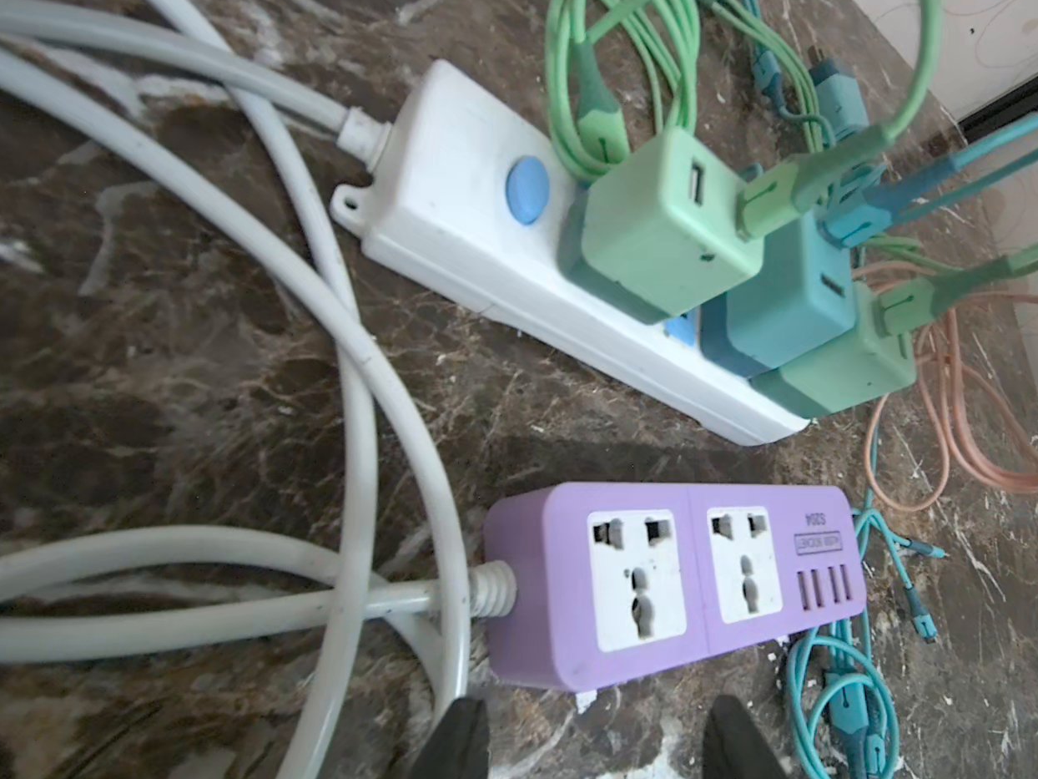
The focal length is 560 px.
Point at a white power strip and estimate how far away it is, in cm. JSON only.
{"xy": [435, 226], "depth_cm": 14.5}
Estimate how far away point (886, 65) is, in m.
0.558
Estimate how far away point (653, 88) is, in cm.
27.4
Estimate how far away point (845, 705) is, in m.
0.242
